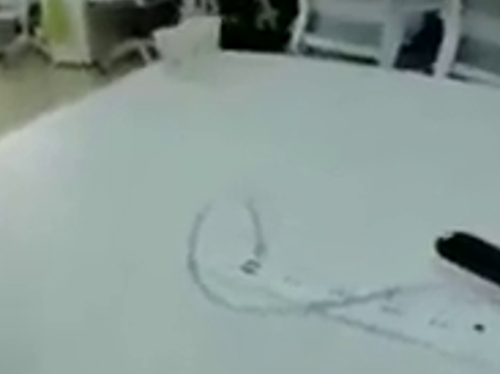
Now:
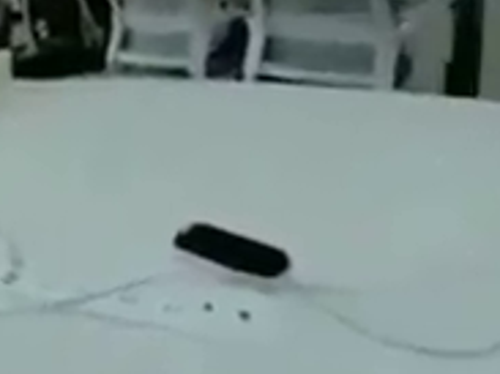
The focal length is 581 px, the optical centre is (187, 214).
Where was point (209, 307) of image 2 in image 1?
[479, 327]
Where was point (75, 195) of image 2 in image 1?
[309, 180]
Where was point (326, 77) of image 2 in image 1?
out of view
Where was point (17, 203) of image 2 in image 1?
[245, 181]
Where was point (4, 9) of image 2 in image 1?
out of view
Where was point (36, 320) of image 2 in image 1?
[286, 319]
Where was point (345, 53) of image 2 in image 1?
out of view
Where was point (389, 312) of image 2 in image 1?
out of view
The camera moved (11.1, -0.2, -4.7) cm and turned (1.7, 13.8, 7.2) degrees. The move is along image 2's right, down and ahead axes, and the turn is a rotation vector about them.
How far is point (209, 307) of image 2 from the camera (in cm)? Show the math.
Match in image 1: (479, 327)
Lens distortion: too large to triangulate
Depth by eye: about 48.6 cm
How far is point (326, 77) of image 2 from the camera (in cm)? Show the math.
Match in image 1: out of view, so can't triangulate
Depth by eye: about 177.4 cm
